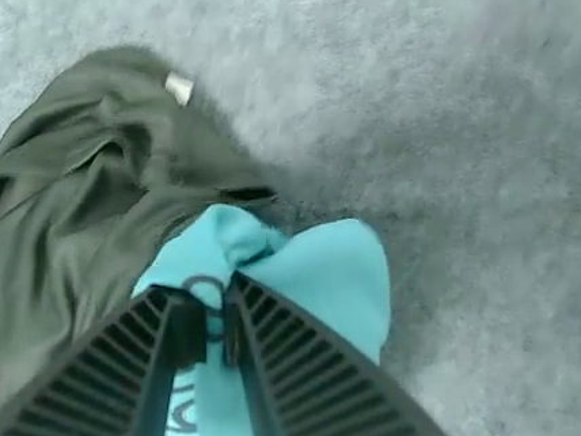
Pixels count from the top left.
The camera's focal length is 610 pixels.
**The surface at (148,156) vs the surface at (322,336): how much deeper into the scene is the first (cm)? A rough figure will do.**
19

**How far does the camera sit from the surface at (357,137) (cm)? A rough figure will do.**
31

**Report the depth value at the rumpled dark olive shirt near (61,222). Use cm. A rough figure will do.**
29

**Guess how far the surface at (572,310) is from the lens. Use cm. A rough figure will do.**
29

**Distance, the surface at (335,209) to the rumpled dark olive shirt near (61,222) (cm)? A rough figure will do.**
13

